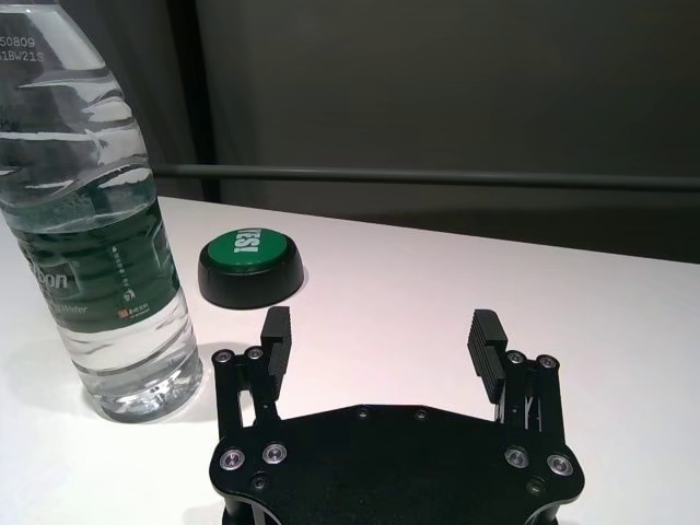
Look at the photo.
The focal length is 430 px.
Figure out whether the green push button or the obstacle is nearer the camera. Reply in plain English.
=> Between the obstacle and the green push button, the lens is nearest to the obstacle.
Do you know how wide the green push button is (inches)? Reply in plain English.
=> The width of the green push button is 3.2 inches.
